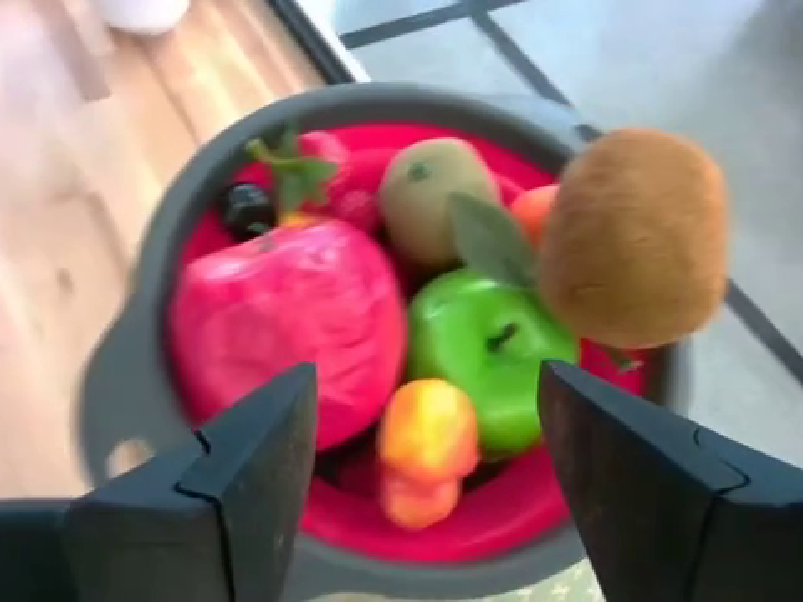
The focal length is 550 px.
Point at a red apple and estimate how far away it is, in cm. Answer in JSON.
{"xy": [288, 326], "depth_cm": 15.4}
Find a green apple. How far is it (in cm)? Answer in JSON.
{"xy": [489, 343], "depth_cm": 20.0}
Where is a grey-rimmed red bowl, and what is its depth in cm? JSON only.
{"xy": [158, 320], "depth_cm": 17.8}
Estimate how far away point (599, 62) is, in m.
1.917
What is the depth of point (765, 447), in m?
1.342
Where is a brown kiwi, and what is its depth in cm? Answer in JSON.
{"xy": [634, 238], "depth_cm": 16.5}
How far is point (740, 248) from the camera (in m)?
1.620
